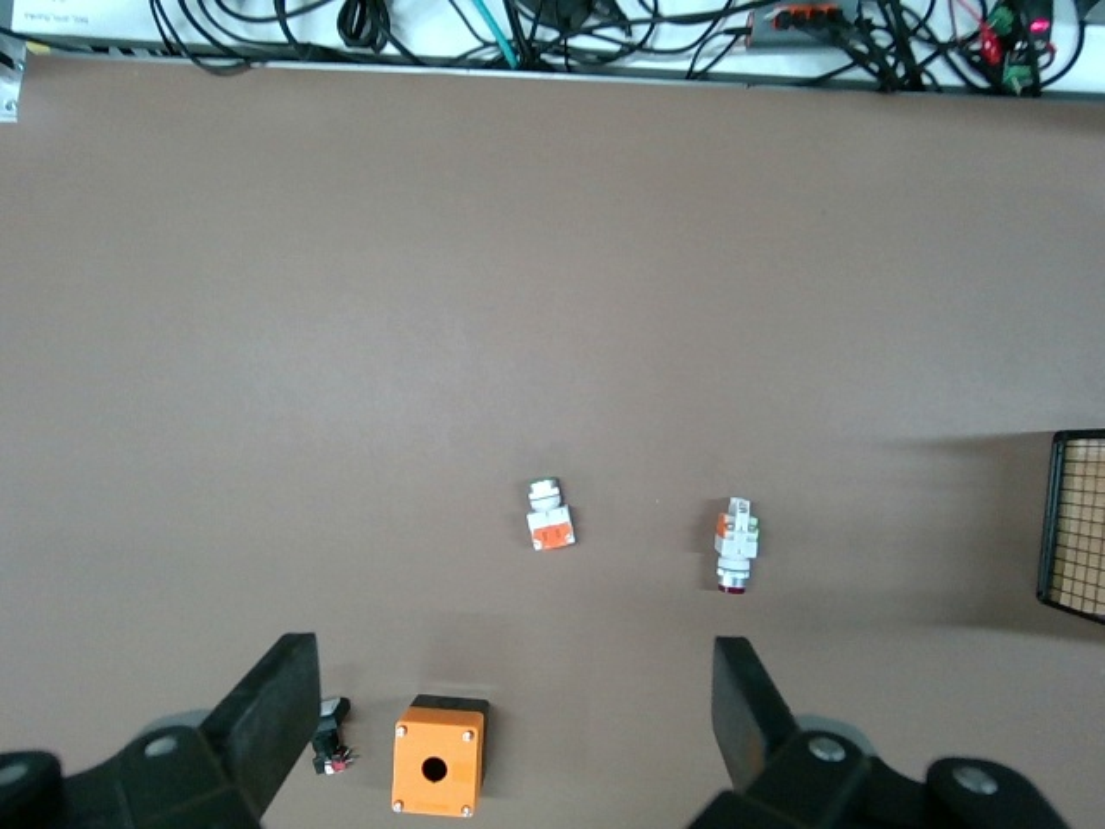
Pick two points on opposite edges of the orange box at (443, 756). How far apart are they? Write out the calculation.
Physical size ≈ 7.7 cm
Endpoints: (393, 752), (483, 760)
Size in pixels = √((483 - 393)² + (760 - 752)²) = 90 px
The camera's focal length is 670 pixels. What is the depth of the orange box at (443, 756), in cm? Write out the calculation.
Distance = focal length × physical size / size in pixels = 670 × 7.7 / 90 = 57.3 cm
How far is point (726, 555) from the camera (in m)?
0.584
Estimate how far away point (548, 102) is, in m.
0.641
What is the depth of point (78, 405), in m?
0.655
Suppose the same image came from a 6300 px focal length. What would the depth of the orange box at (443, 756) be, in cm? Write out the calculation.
Distance = focal length × physical size / size in pixels = 6300 × 7.7 / 90 = 539.0 cm
